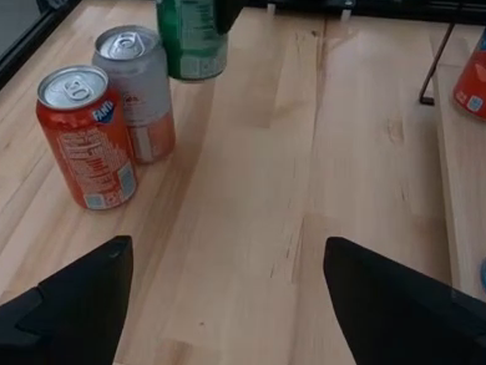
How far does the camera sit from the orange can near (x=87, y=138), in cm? 30.3 centimetres
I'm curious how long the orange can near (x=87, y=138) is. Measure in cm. 12.4 centimetres
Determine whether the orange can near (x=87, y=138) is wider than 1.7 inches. Yes
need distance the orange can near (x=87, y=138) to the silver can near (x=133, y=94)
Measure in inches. 2.7 inches
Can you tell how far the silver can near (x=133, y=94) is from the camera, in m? 0.349 metres
